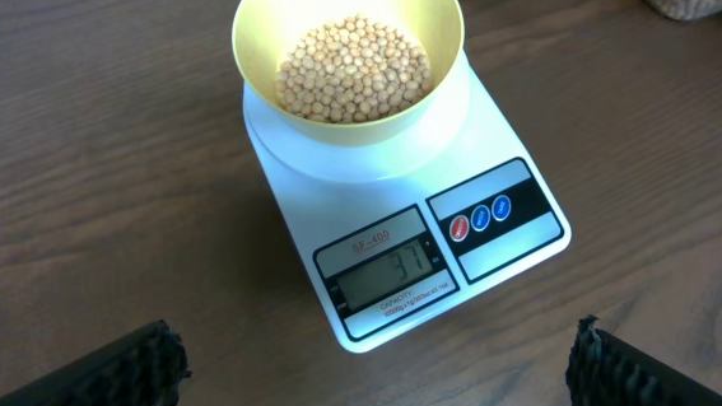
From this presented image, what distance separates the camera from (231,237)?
26.3 centimetres

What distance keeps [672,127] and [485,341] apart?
204mm

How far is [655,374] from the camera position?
68mm

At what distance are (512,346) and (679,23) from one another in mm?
288

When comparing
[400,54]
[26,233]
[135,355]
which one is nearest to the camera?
[135,355]

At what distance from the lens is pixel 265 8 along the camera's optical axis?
0.753ft

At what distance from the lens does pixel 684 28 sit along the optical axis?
30.9 centimetres

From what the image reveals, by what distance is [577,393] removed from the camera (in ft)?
0.296

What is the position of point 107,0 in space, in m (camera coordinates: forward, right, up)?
(0.337, -0.201, 0.161)

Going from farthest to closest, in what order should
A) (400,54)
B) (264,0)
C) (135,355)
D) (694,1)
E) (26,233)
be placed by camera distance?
(694,1)
(26,233)
(400,54)
(264,0)
(135,355)

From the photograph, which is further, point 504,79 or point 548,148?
point 504,79

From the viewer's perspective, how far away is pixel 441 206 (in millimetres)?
242

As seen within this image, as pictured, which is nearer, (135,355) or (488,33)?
(135,355)

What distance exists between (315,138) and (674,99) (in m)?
0.262

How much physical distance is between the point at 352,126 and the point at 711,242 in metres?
0.240

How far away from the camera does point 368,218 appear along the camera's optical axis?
0.240 meters

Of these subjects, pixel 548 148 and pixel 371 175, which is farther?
pixel 548 148

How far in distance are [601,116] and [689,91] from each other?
0.073 metres

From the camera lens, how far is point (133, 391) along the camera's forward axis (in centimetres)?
7.9

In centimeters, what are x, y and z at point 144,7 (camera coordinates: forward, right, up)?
(33.3, -17.0, 15.5)

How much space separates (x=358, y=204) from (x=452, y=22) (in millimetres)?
111

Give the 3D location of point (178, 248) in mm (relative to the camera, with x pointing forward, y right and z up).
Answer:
(261, -113, -29)

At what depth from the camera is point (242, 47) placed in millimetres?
216
